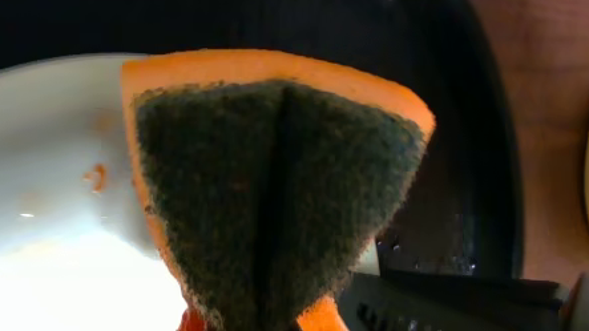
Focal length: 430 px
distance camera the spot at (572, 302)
14.0 centimetres
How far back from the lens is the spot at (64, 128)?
12.5 centimetres
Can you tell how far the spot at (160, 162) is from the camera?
6.9 centimetres
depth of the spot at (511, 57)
24.7 centimetres
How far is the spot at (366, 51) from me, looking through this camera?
18.7 centimetres
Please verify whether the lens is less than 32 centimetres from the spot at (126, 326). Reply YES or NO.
YES
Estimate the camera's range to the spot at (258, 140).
7.2 centimetres
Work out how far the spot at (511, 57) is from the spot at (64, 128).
22.8 centimetres
